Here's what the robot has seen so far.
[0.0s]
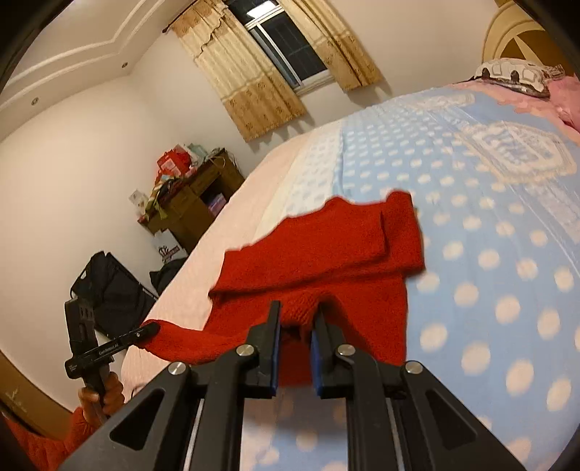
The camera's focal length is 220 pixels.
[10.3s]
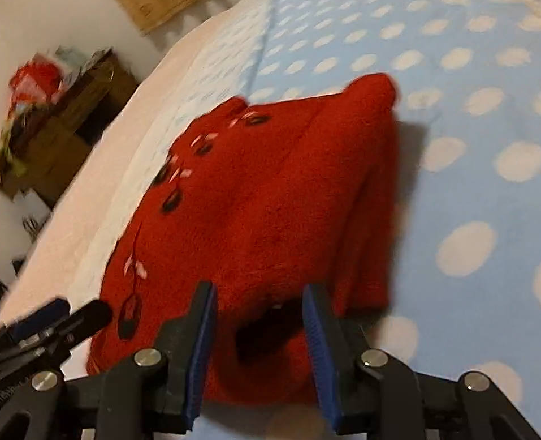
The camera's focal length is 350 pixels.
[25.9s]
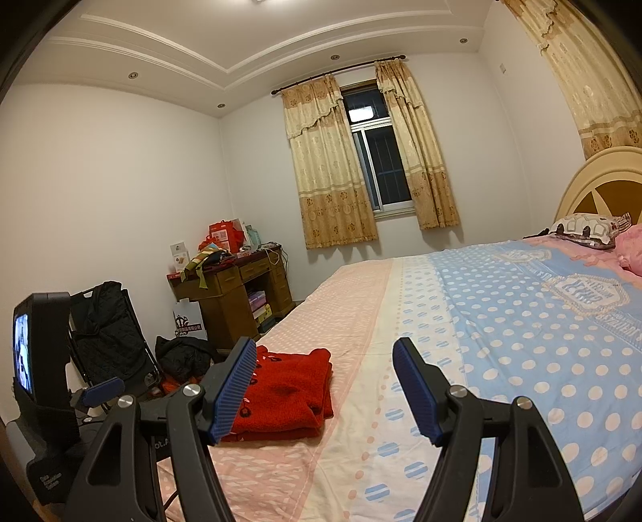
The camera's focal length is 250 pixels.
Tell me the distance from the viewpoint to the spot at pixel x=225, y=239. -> 2.34 m.
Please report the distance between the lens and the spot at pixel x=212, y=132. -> 2.51 m.
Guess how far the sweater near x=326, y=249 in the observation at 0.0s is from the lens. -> 0.38 m.
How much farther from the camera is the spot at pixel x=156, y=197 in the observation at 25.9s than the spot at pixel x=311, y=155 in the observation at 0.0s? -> 0.92 m.
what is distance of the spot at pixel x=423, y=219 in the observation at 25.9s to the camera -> 2.17 m.
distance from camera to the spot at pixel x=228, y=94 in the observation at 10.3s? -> 0.48 m.
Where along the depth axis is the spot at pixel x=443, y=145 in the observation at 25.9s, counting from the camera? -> 1.97 m.
